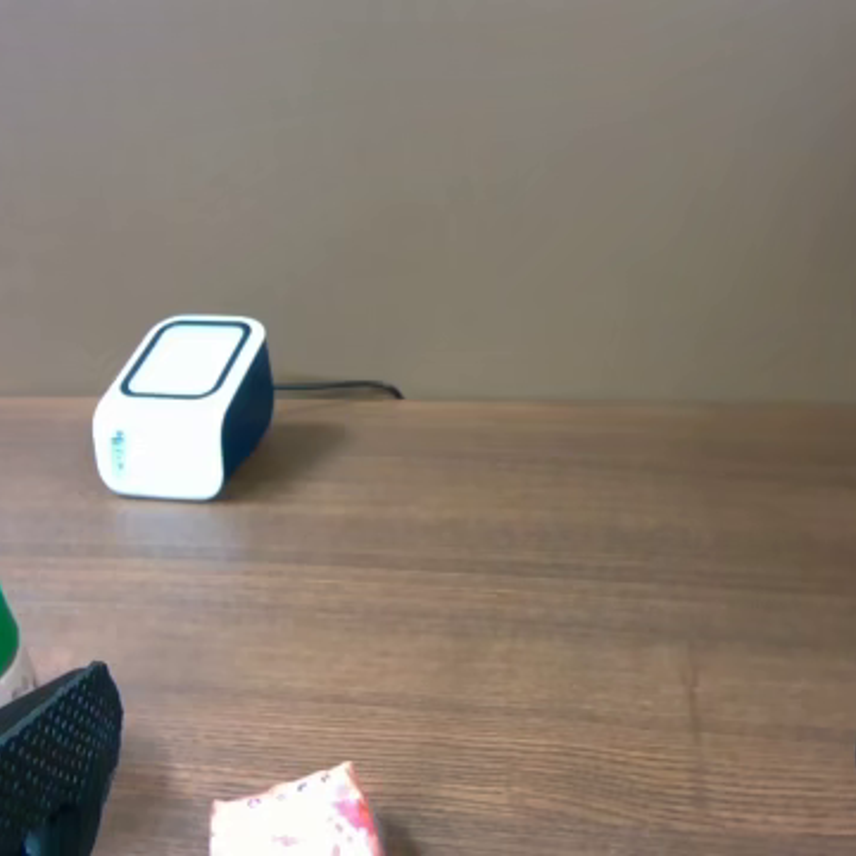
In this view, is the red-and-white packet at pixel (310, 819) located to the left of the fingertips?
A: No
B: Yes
B: Yes
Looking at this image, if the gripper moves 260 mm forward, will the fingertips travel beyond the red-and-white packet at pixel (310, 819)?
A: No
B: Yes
B: Yes
